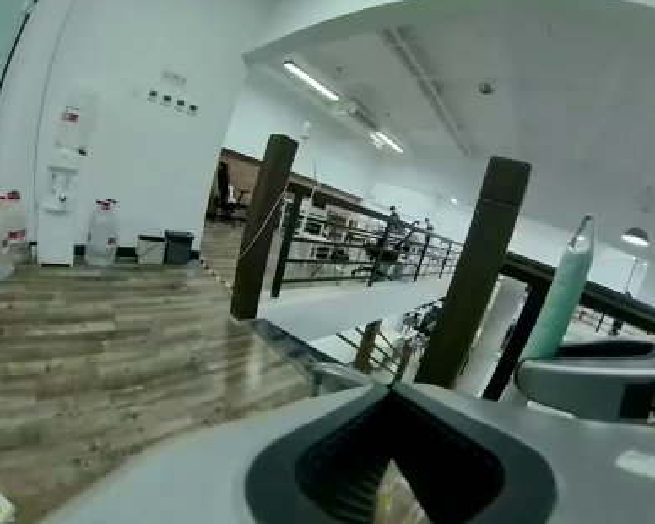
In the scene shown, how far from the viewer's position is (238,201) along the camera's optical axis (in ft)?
16.55

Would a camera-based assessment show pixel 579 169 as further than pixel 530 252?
No

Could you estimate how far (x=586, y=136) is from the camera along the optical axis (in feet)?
8.72

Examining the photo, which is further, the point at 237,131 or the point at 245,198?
the point at 245,198

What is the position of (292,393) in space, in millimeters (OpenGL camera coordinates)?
(-196, -669, -1254)

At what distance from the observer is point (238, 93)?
7.837 ft

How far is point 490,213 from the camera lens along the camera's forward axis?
27.93 inches

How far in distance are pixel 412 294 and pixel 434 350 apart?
3.32 meters

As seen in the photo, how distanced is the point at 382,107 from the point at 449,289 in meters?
5.54

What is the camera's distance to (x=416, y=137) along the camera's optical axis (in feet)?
19.49

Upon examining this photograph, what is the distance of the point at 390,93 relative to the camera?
14.182 ft

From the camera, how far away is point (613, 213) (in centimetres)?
374.6

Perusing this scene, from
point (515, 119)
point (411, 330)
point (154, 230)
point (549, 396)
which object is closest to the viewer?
point (549, 396)

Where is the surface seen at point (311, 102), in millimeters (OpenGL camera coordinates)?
(-480, 3562, -5273)

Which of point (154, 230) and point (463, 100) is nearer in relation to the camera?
point (154, 230)

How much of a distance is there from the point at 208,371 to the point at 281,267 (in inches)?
37.80

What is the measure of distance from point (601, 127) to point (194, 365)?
5637 millimetres

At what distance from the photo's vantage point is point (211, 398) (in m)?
1.09

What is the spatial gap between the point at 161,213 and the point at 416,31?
12.105 ft

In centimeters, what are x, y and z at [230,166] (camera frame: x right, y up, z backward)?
(-192.5, 182.3, -482.4)

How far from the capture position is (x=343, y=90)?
15.122 feet

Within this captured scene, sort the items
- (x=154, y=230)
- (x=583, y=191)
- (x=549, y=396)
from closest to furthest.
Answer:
(x=549, y=396)
(x=154, y=230)
(x=583, y=191)

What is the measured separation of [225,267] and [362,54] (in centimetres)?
374.2
